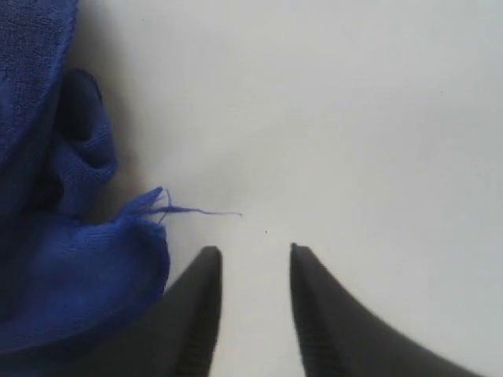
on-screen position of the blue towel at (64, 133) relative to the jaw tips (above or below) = above
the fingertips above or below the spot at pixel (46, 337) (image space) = above
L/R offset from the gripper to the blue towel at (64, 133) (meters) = 0.079 left
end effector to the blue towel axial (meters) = 0.057
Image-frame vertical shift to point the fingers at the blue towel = up
